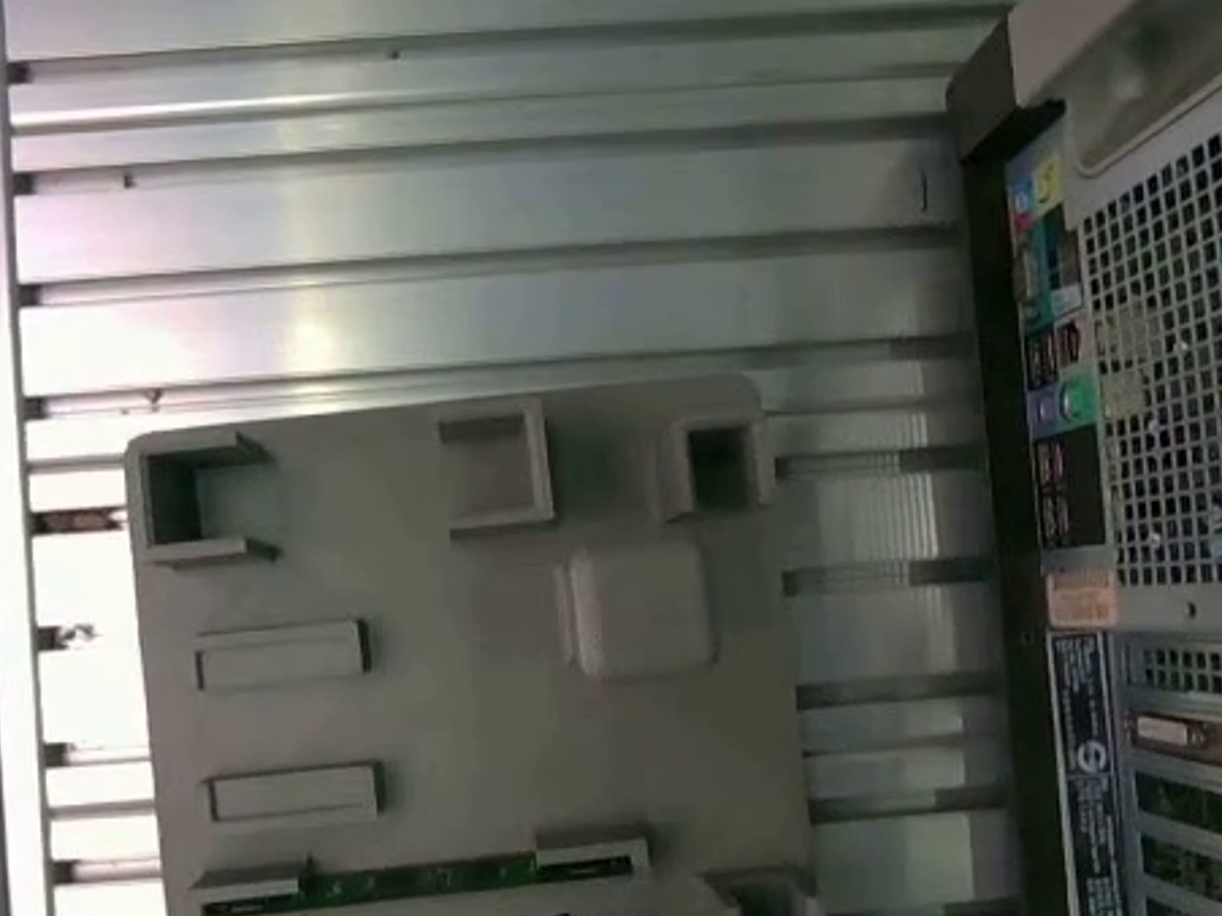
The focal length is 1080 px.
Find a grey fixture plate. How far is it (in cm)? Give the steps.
Position in the image: (459, 711)
Edges: (150, 743), (794, 677)
Span in the image = √((794 - 150)² + (743 - 677)²) = 647 px
Real span ≈ 21.8 cm
Depth = focal length × real span / span in the image = 1080 × 21.8 / 647 = 36.4 cm
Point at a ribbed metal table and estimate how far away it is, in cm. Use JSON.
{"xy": [459, 218], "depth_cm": 37.4}
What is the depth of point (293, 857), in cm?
35.5
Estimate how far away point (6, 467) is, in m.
0.37
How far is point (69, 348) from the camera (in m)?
0.37
